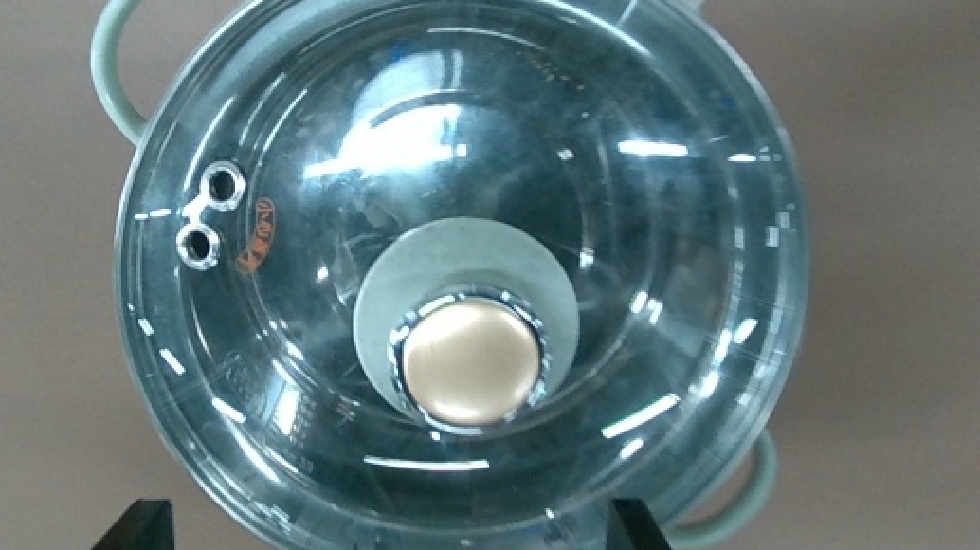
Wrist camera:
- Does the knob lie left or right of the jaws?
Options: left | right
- right
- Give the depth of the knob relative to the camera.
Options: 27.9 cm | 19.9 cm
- 19.9 cm
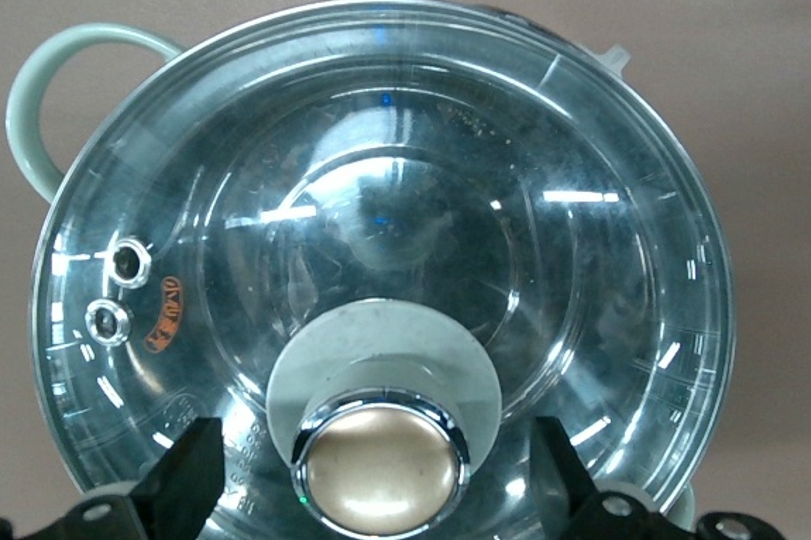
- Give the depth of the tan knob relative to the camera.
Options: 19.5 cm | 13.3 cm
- 13.3 cm
